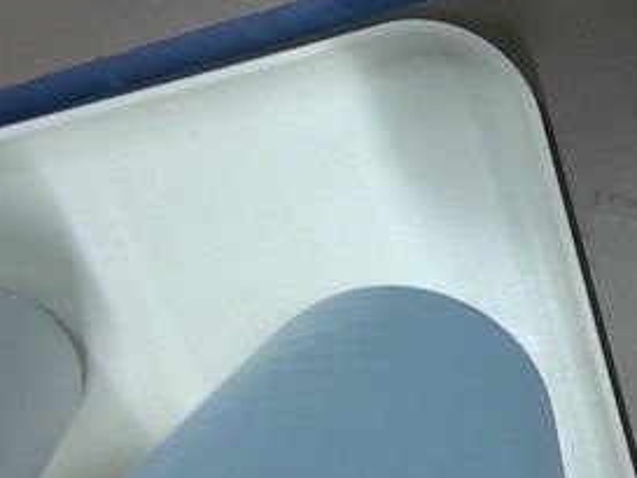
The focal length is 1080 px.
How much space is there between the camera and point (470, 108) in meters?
0.304

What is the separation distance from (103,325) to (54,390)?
2.7 cm

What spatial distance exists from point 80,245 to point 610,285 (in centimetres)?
16.1

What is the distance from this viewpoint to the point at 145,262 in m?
0.341

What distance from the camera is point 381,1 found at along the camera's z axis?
30.3cm

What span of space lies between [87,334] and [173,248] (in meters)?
0.042

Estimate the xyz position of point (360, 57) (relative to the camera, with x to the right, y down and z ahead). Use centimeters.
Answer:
(1.2, -5.1, 30.6)

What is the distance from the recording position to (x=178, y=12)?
12.45 inches

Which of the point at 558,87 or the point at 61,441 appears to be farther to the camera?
the point at 61,441

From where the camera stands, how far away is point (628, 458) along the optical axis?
0.322 metres

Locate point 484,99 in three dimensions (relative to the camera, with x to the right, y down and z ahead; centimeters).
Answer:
(4.7, -4.0, 30.2)

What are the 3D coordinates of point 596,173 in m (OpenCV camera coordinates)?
(0.080, -0.019, 0.307)

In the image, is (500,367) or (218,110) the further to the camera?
(218,110)

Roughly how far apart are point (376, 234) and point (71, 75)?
10.0 centimetres

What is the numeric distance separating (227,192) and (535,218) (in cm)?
9.1

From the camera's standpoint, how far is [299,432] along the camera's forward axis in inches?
5.60

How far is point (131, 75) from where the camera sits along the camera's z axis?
0.326 meters

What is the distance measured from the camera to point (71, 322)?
353mm

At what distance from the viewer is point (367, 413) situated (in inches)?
5.82

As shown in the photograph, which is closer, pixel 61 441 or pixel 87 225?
pixel 87 225

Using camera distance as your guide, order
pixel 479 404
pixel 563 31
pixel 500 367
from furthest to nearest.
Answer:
pixel 563 31 → pixel 500 367 → pixel 479 404

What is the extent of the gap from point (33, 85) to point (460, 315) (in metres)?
0.185

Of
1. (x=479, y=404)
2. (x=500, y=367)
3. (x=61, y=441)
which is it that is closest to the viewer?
(x=479, y=404)
